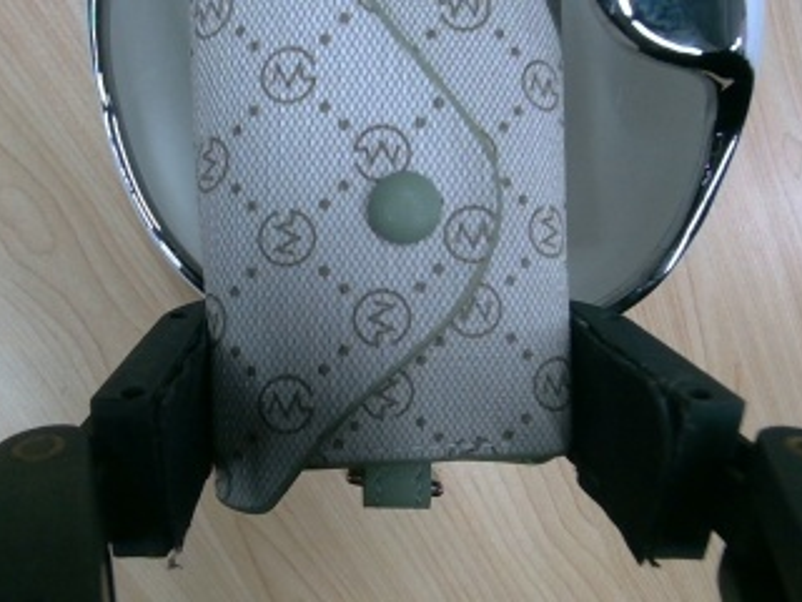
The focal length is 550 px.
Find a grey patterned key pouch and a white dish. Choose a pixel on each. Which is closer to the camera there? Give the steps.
Grey patterned key pouch: at (382, 237), depth ≈ 7.8 cm
White dish: at (131, 189), depth ≈ 11.6 cm
Compare the depths: 7.8 < 11.6
Answer: grey patterned key pouch
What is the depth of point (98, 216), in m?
0.180
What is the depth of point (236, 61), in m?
0.077
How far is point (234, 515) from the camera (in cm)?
21.1
